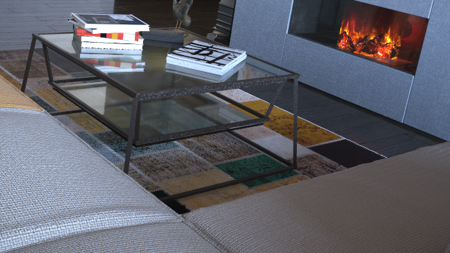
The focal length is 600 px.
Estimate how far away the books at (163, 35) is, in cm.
262.0
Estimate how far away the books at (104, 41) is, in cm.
243.8
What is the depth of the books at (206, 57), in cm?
233.6
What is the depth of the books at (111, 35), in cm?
240.3
